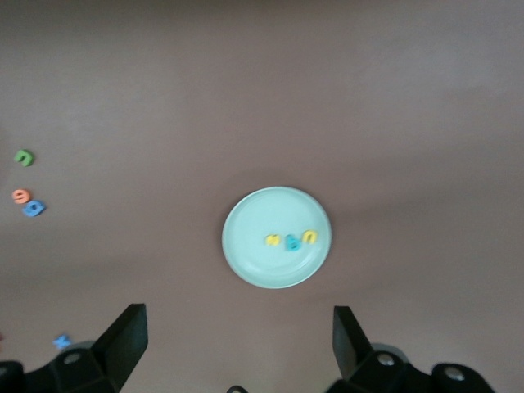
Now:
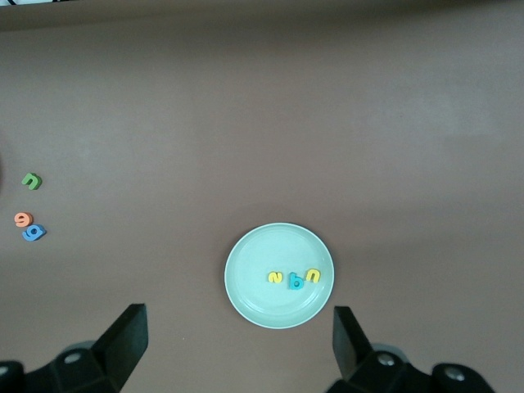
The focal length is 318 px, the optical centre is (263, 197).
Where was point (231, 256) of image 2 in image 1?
[227, 222]
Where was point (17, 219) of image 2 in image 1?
[15, 195]
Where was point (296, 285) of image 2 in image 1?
[294, 246]
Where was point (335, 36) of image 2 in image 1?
out of view
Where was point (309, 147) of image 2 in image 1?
[301, 108]
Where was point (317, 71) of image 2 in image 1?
[306, 25]
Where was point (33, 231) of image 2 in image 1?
[33, 207]
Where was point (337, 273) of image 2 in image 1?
[334, 233]
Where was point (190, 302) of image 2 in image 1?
[191, 267]
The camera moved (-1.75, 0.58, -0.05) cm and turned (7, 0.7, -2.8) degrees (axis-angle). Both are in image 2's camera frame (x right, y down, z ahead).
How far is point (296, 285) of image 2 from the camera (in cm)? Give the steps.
In image 1: (294, 246)
Lens distortion: small
Corrected for the turn = (294, 246) rotated by (-7, -0.7, 2.8) degrees = (287, 288)
Disparity in x = 287 - 296 = -9 px, too small to triangulate
Depth ≈ 59.0 cm
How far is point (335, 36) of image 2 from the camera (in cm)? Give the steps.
In image 1: out of view, so can't triangulate
Depth ≈ 55.8 cm
